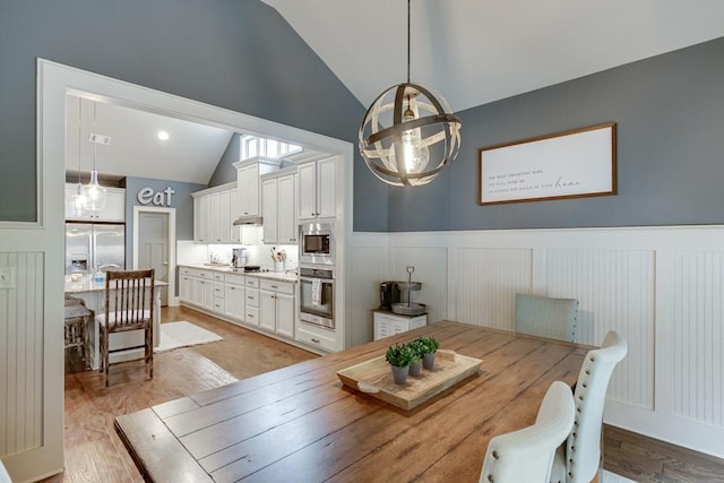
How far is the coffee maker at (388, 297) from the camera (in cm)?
394.9
